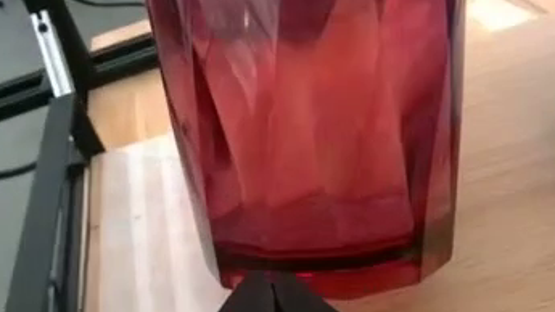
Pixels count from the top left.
How much more distant from the viewpoint is the point at [152, 174] than the point at [439, 7]? (in m) Number only.
Answer: 0.105
What is the true 3D distance from the point at [378, 272] to the point at [98, 188]? (in m) Number only.
Answer: 0.134
Quick one: depth of the point at [251, 147]? (in m) Number only.
Answer: 0.114
camera to the point at [98, 188] distance pls
(in m) Number only.
Answer: 0.213
Ranking the point at [44, 192] and the point at [378, 272] by distance from the camera, which comes out farther?
Answer: point at [44, 192]
